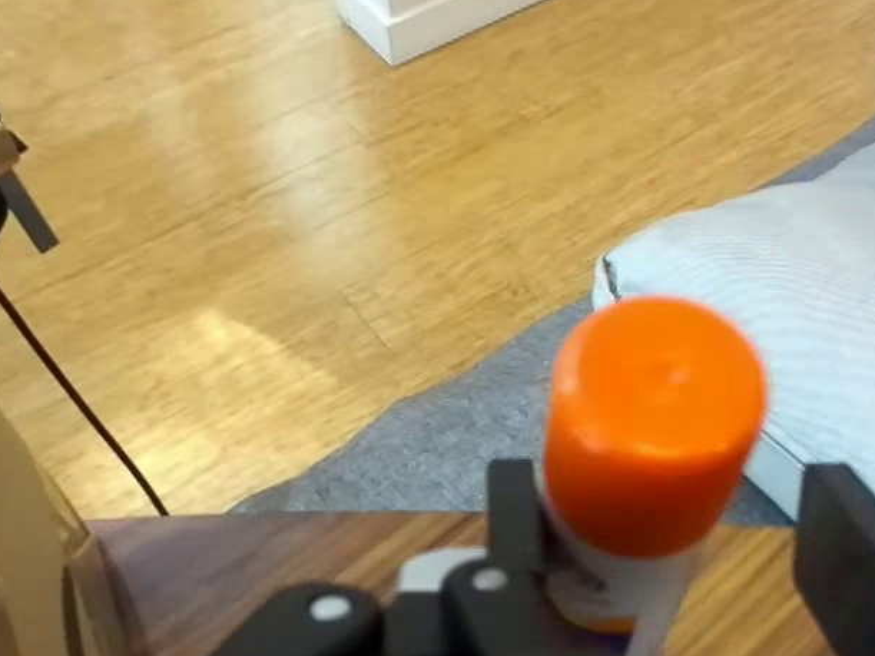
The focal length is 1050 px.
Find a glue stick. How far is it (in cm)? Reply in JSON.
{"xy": [653, 380], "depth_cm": 13.1}
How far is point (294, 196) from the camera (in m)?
1.725
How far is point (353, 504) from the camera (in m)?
0.807
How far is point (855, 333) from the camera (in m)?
0.644
